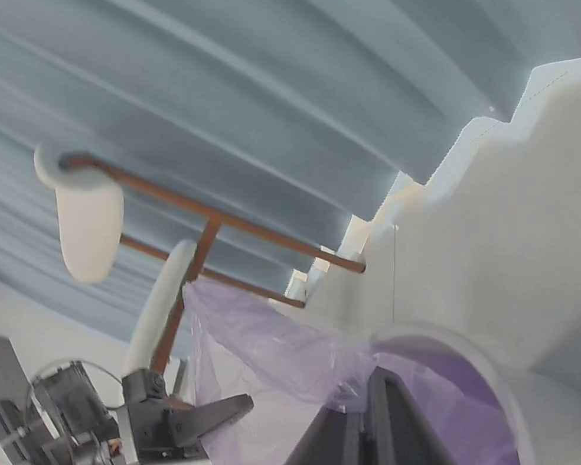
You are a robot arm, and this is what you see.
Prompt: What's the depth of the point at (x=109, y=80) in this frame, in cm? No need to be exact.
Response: 56cm

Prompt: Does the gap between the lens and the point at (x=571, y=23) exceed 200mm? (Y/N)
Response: Y

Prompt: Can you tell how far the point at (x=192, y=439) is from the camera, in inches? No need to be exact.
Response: 9in

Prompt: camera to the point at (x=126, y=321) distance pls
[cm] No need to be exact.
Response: 233cm

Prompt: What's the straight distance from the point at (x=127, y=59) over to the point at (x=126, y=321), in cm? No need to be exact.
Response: 228cm

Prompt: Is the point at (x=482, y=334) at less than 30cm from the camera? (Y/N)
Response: N

